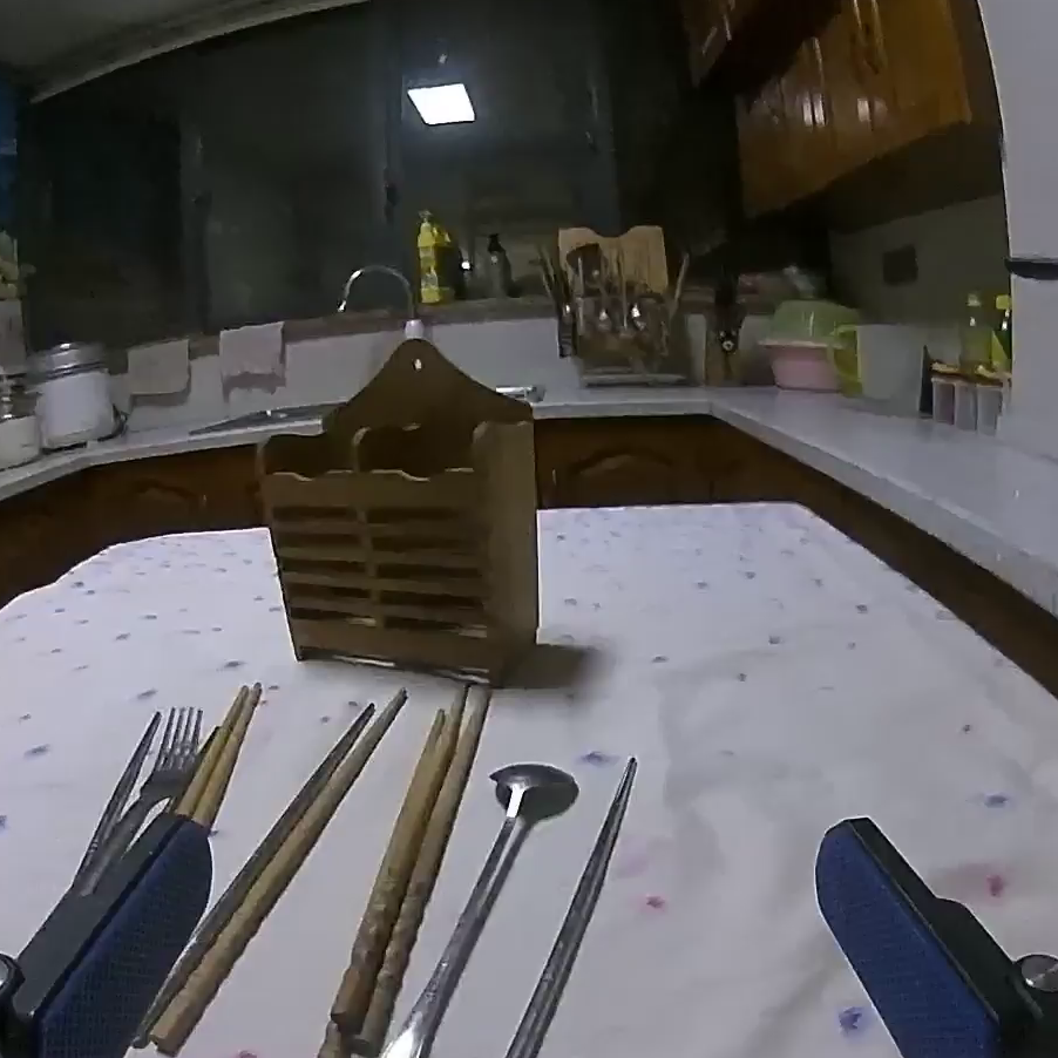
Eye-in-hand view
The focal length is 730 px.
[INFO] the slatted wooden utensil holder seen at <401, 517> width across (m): 0.16
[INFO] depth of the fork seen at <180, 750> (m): 0.33
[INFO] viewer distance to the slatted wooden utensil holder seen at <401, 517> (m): 0.37
